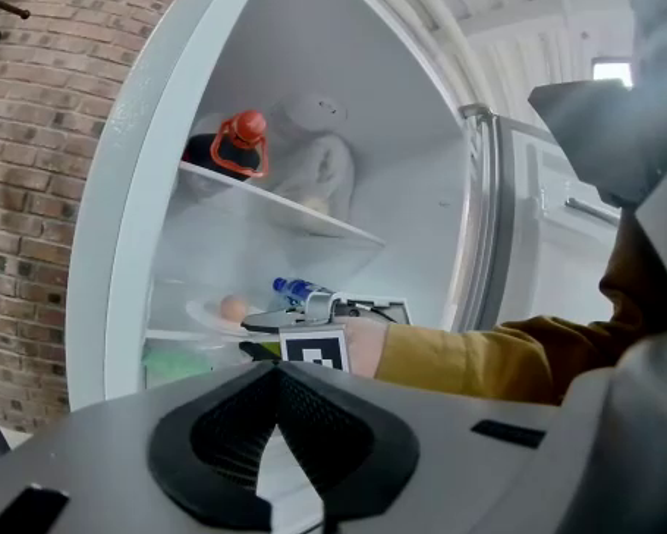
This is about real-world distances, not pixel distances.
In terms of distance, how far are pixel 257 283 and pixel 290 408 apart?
52.5cm

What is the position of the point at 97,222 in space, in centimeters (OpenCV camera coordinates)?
(-9.8, -1.8, 5.9)

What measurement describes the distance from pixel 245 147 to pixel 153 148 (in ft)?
0.517

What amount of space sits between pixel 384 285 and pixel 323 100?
1.208 ft

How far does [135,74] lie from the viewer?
0.054 metres

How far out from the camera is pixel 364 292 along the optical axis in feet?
1.620

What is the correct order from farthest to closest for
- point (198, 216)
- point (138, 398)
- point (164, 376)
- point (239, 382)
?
point (198, 216) → point (164, 376) → point (239, 382) → point (138, 398)

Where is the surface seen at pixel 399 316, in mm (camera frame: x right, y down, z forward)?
(67, 49, 226)

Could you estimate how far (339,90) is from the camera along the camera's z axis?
30.7 cm

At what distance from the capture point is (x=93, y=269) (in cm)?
6.1

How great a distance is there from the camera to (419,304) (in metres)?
0.413

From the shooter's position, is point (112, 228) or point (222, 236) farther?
point (222, 236)

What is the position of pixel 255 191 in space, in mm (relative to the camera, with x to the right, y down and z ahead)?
(-93, -94, 252)

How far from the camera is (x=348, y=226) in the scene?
1.238 feet

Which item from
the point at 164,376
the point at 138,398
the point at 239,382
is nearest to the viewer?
the point at 138,398

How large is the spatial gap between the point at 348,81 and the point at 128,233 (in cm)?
36.9

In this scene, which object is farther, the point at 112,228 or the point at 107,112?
the point at 107,112

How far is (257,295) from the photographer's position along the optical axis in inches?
23.20

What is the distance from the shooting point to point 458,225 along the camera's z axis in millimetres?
384

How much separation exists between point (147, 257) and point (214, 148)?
15.0 cm

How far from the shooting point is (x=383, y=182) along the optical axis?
488 millimetres

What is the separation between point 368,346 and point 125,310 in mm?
174

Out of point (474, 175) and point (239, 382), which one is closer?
point (239, 382)
